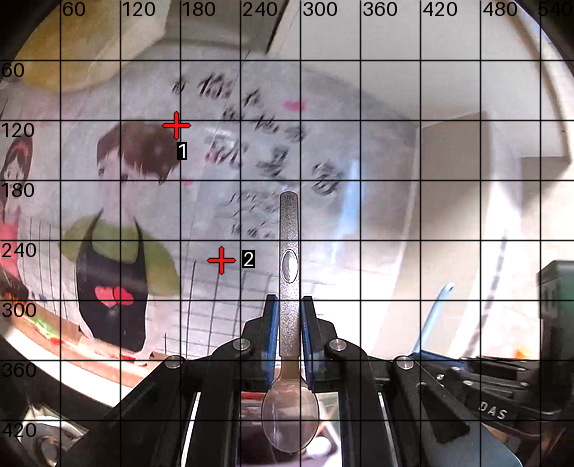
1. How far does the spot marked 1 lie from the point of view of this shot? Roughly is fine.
0.28 meters.
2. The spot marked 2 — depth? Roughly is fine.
0.33 meters.
